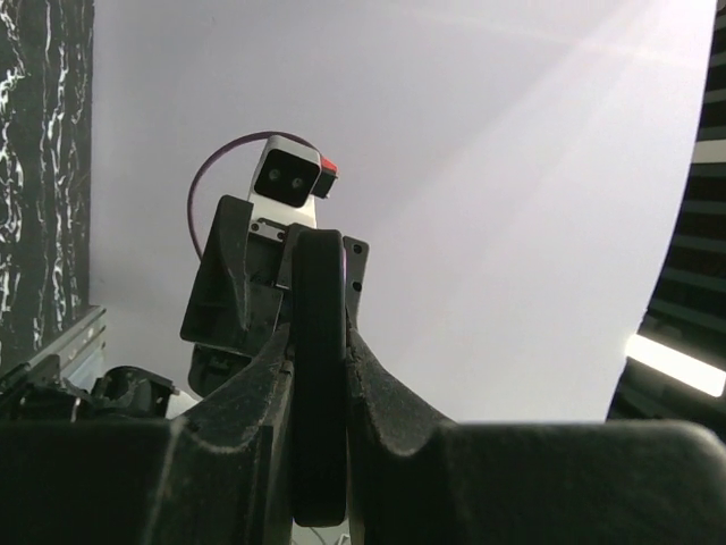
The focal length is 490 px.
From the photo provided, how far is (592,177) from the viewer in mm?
843

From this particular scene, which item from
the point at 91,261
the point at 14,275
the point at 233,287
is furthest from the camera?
the point at 91,261

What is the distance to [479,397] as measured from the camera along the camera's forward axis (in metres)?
0.903

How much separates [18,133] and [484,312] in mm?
714

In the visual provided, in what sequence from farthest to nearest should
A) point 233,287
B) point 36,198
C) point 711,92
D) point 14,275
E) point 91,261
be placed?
point 711,92, point 91,261, point 36,198, point 14,275, point 233,287

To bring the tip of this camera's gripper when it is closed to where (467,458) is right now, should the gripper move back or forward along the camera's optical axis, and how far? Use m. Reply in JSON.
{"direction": "back", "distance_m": 0.115}

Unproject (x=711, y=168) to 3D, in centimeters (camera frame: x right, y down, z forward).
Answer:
(151.2, -45.1, 222.9)

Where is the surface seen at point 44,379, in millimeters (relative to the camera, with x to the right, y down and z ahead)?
(-365, 123, 533)

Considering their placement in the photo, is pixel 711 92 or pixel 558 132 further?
pixel 711 92

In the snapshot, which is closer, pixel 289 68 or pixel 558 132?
pixel 289 68

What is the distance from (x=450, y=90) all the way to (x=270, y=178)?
0.514m

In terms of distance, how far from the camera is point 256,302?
33.3 cm

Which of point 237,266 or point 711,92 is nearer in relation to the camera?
point 237,266

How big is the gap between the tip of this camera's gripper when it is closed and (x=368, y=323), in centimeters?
68.5

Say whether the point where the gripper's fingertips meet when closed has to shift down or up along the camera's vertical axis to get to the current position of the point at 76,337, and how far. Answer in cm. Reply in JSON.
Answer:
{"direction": "down", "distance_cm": 7.0}

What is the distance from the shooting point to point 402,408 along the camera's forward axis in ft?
0.278

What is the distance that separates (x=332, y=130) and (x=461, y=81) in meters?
0.214

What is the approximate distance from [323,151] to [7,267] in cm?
46.0

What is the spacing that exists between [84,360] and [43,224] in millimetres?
249

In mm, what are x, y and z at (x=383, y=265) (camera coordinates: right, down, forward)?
(33, -12, 815)

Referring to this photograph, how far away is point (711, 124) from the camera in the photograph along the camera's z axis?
2.231 meters

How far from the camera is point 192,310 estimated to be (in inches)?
12.13

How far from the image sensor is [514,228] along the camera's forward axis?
841 mm

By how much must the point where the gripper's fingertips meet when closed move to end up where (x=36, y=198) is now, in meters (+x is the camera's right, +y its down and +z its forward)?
(-0.334, -0.099, 0.347)

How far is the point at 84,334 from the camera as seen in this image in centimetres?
67.5

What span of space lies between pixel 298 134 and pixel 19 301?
0.443m

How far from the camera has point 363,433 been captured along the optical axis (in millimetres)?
75
